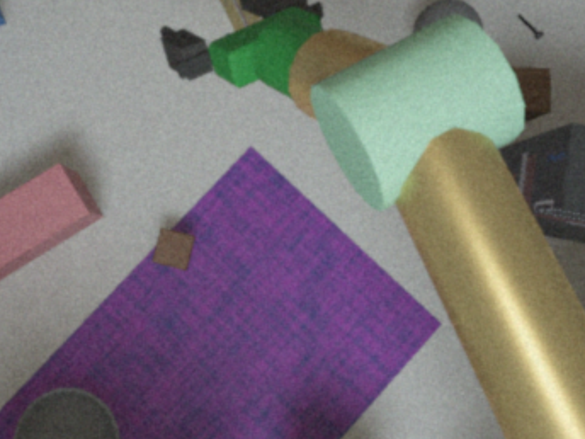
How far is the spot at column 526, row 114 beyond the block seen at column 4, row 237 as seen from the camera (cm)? Approximately 10.3 cm.
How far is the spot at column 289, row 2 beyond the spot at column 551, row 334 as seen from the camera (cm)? Approximately 17.4 cm.
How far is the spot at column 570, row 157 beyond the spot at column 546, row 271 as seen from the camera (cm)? Approximately 21.0 cm.
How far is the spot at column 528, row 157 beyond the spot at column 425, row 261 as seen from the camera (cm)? Approximately 25.7 cm.
